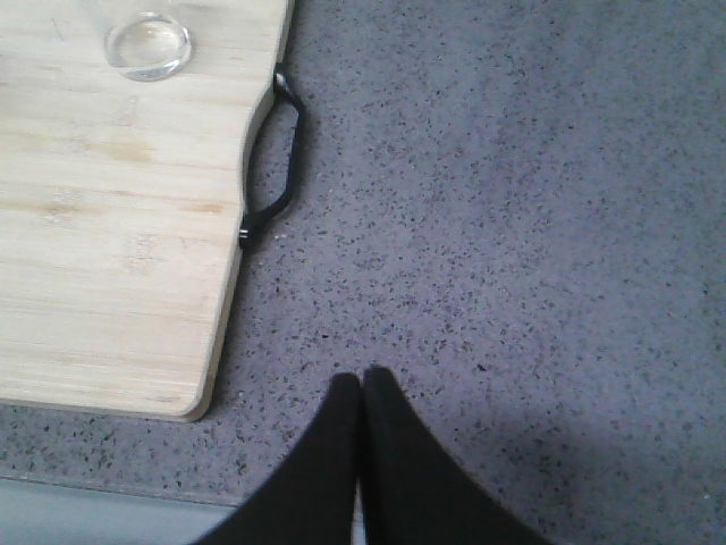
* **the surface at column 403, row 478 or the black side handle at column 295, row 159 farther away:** the black side handle at column 295, row 159
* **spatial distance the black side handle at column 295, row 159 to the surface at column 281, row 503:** 233 mm
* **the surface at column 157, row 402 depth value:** 218 mm
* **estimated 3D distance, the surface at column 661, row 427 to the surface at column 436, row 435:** 97 mm
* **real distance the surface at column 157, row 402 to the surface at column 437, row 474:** 173 mm
